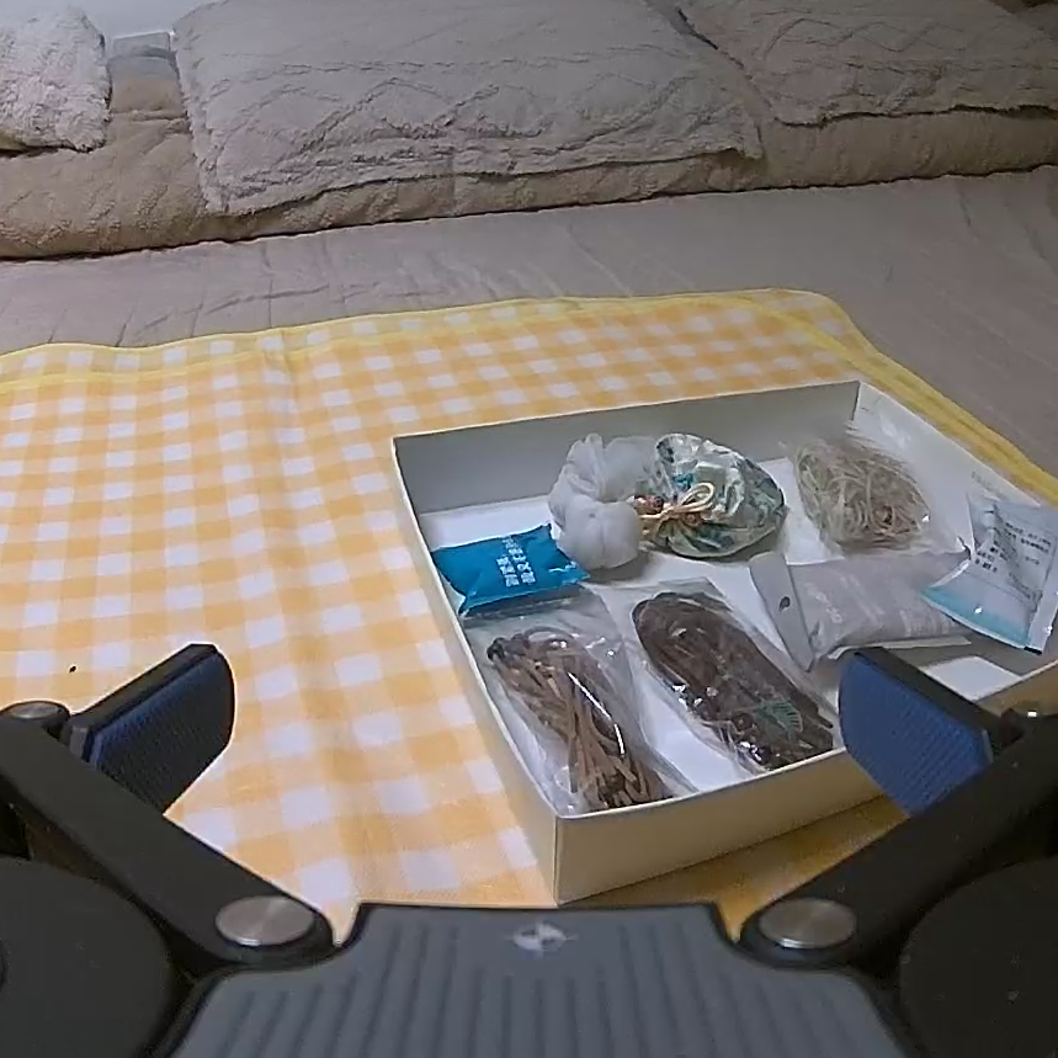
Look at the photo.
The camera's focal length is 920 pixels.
[request] The white-blue sachet is where the white pouch has to end up. Which way does it move, left or right?
[reply] right
[request] in this photo, which way does the blue packet at (509, 570) have to slide to end up at the grey packet at (860, 601): right or left?
[reply] right
[request] Given that the blue packet at (509, 570) won't move, must the patterned drawstring bag at (718, 503) go left or right to reach it?
[reply] left
